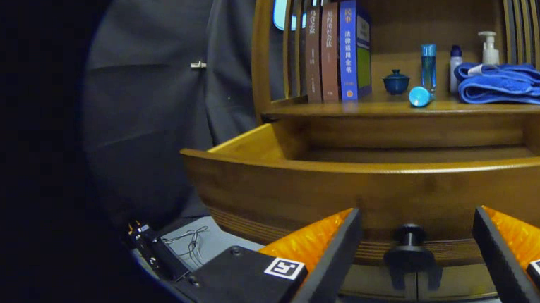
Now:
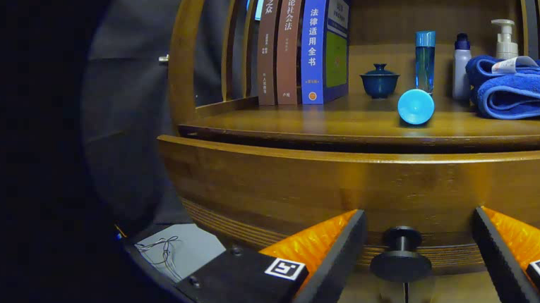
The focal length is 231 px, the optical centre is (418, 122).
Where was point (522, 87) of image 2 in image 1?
[485, 83]
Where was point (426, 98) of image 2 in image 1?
[425, 93]
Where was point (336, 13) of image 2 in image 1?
[361, 32]
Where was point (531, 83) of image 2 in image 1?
[491, 80]
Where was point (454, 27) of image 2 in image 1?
[451, 38]
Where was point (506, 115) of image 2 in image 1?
[476, 101]
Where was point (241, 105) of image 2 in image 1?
[297, 101]
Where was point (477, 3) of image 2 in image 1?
[469, 17]
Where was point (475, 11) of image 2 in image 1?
[468, 23]
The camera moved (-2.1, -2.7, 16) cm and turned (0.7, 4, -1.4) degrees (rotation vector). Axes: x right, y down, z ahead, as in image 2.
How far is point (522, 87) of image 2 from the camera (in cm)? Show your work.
Match in image 1: (485, 83)
Lens distortion: too large to triangulate
Estimated depth ≈ 22.4 cm
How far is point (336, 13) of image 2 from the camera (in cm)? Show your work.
Match in image 1: (361, 32)
Lens distortion: too large to triangulate
Estimated depth ≈ 36.7 cm
